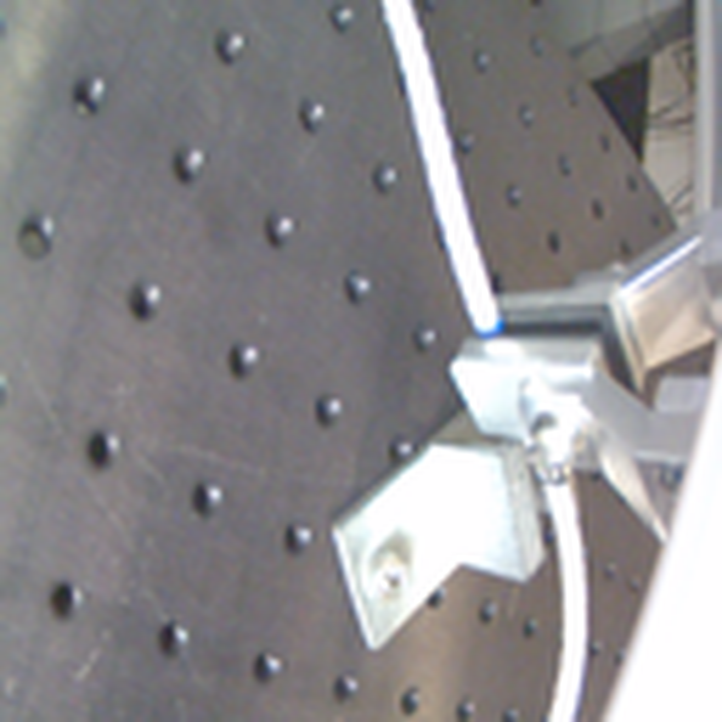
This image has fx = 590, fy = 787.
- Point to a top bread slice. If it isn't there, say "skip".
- skip
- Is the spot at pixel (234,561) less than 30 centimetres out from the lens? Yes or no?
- Yes
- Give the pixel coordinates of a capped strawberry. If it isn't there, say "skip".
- skip
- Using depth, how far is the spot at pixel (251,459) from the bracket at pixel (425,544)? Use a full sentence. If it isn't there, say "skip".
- A string stretched from the spot at pixel (251,459) to the bracket at pixel (425,544) would measure 5.4 centimetres.
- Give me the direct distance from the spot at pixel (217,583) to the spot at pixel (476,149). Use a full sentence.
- The straight-line distance between the spot at pixel (217,583) and the spot at pixel (476,149) is 12.0 centimetres.
